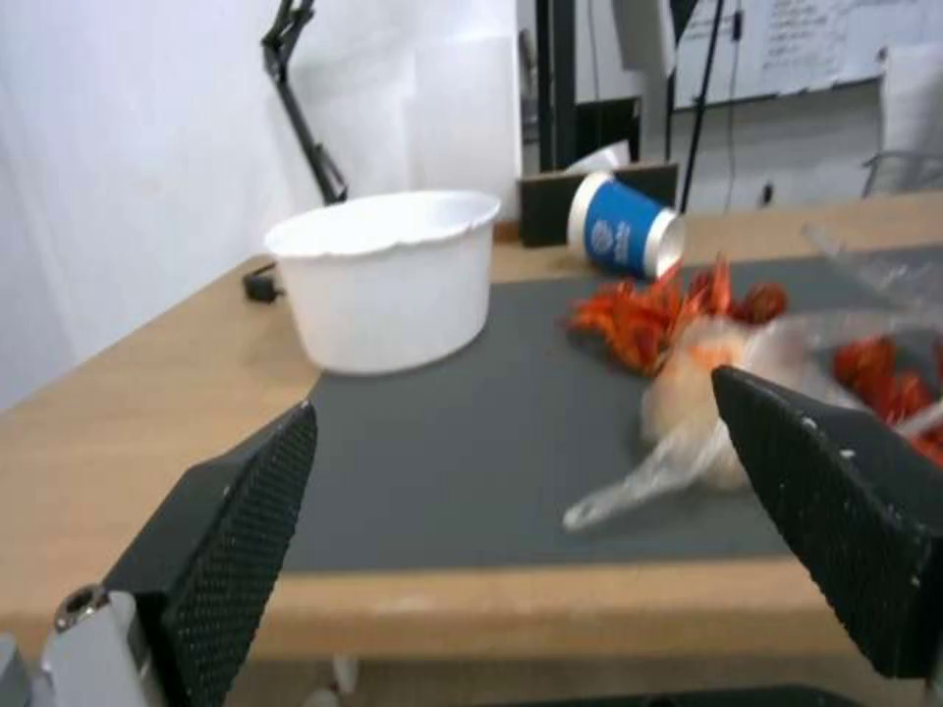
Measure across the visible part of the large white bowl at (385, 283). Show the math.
True size ≈ 18.0 cm
Edges: (288, 297), (489, 269)
Size in pixels = sqrt((489 - 288)^2 + (297 - 269)^2) = 203 px
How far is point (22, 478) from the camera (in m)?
0.35
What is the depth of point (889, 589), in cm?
7.0
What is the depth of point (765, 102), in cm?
248.2
